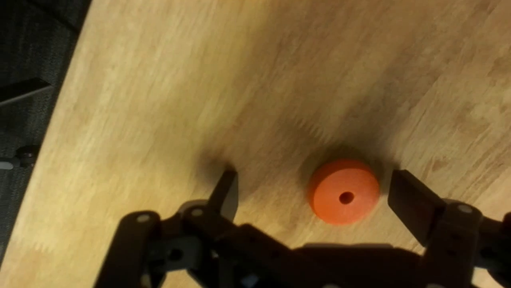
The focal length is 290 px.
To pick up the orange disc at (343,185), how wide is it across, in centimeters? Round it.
Close to 3 cm.
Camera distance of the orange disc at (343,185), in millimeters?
Somewhere near 145 mm.
